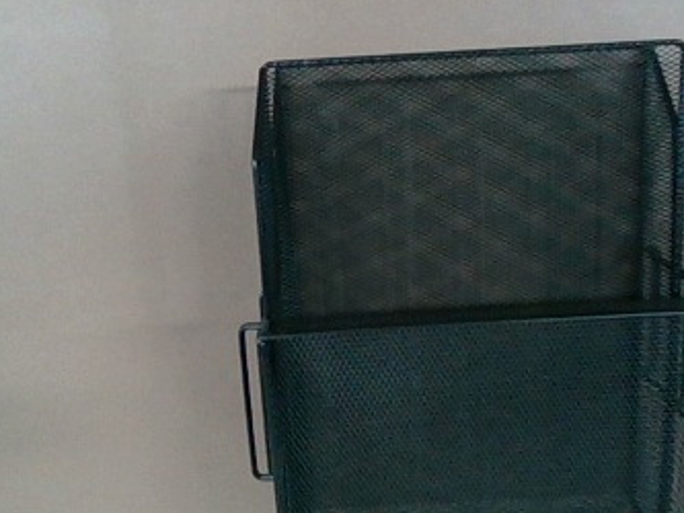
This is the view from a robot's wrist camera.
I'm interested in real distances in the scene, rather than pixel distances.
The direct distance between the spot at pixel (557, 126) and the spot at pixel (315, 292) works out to 19.6 cm.
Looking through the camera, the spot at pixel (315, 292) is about 55.0 cm away.
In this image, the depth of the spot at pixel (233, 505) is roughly 58.8 cm.
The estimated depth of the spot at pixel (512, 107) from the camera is 52.3 cm.
